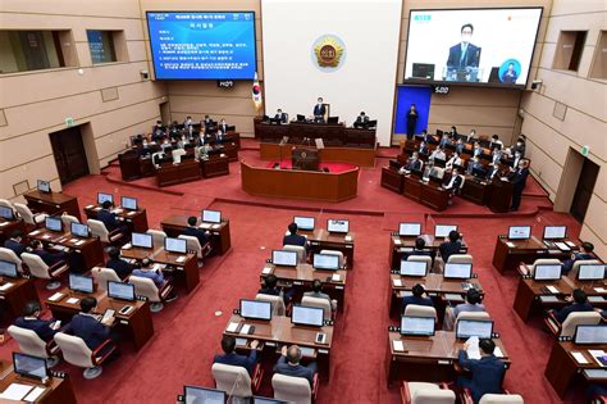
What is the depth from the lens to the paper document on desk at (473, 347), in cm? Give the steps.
Edges: (472, 336), (474, 359)
True span across the line of sight ≈ 32.9 cm
Span in pixels = √((474 − 472)² + (359 − 336)²) = 23 px
Focal length ≈ 410 px
Depth = focal length × true span / span in pixels = 410 × 32.9 / 23 = 586.5 cm
